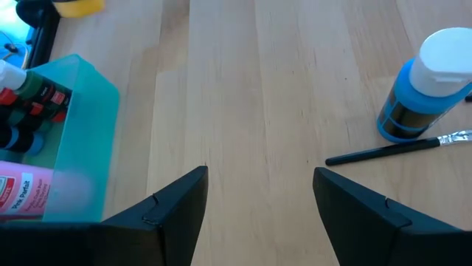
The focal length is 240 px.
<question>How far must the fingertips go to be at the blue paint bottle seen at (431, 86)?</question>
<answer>3.9 inches</answer>
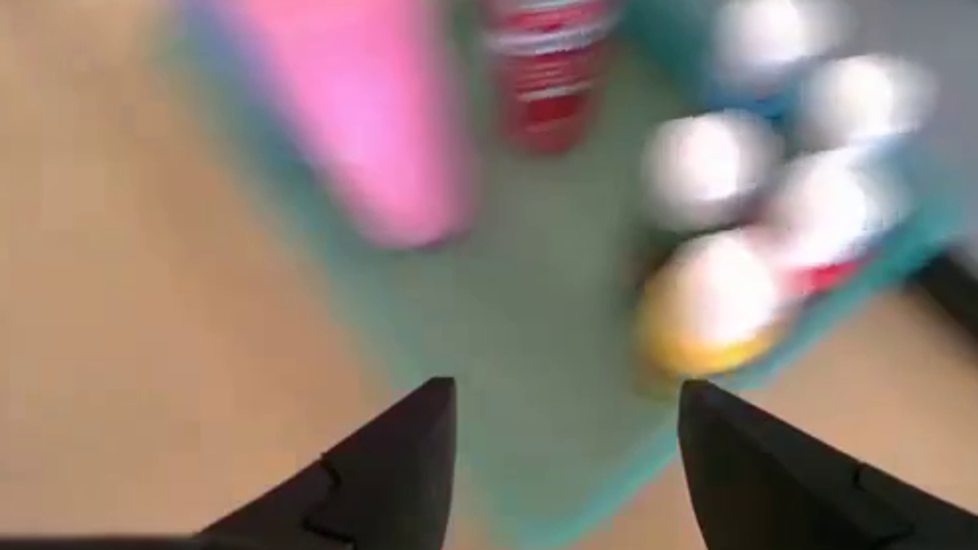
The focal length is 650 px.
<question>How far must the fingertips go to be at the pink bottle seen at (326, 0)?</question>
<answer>4.6 inches</answer>
